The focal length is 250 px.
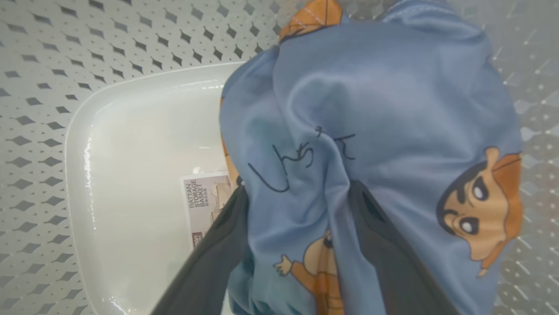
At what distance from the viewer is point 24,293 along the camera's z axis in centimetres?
12.9

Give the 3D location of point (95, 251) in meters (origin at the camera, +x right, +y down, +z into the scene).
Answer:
(-0.095, 0.049, 0.133)

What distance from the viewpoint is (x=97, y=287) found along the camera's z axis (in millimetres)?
134

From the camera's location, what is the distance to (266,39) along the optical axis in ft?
0.445

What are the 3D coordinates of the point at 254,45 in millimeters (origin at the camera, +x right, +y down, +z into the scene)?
(-13, -60, 135)

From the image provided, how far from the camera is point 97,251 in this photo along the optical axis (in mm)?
133

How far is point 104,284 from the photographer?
0.442ft

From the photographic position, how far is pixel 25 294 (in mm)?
129

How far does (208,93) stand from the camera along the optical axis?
140mm

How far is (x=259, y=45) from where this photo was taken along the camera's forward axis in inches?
5.36

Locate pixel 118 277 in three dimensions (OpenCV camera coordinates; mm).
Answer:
(-86, 64, 135)

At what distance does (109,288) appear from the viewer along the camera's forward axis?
0.443ft
